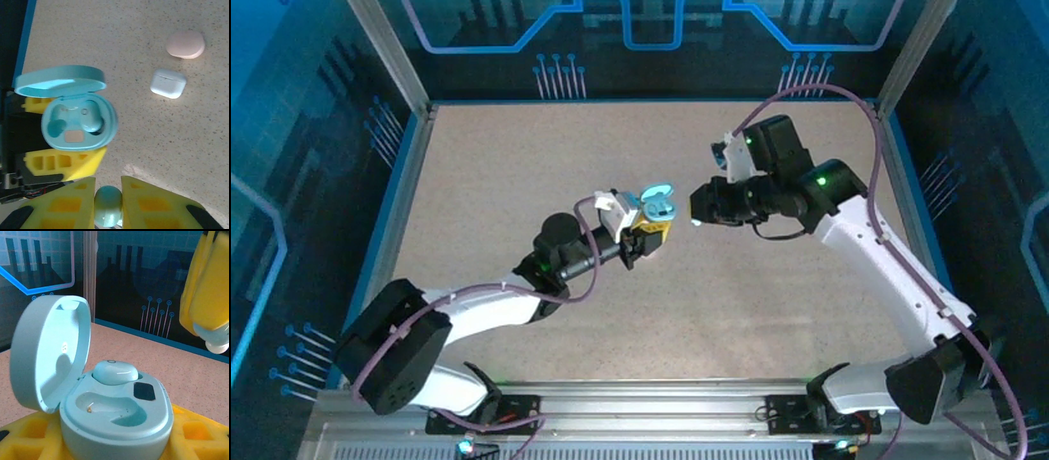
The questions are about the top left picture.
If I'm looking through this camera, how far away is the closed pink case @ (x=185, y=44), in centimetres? 30.2 centimetres
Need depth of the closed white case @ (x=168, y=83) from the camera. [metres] 0.319 metres
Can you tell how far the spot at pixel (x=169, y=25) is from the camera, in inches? 13.6 inches
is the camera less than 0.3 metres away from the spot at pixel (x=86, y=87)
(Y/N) Y
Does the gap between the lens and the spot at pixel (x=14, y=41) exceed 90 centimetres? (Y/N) N
